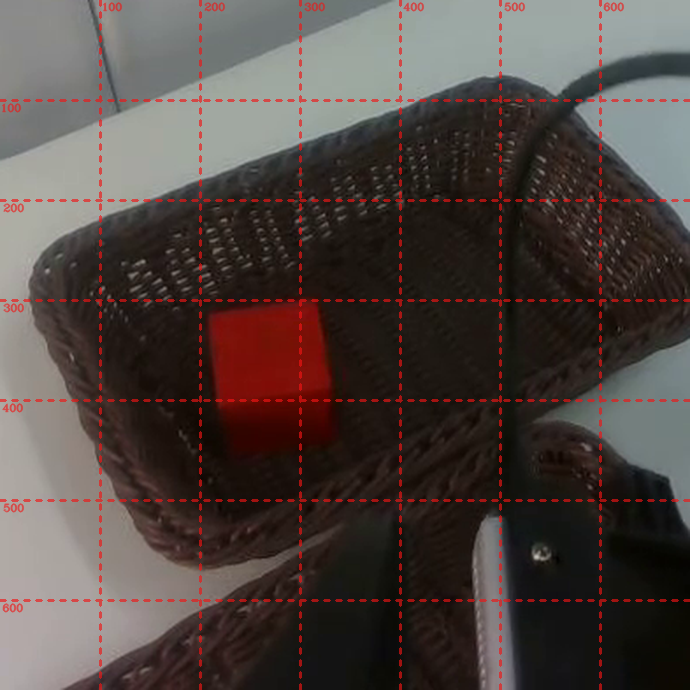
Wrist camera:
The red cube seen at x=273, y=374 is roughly 2 in across.
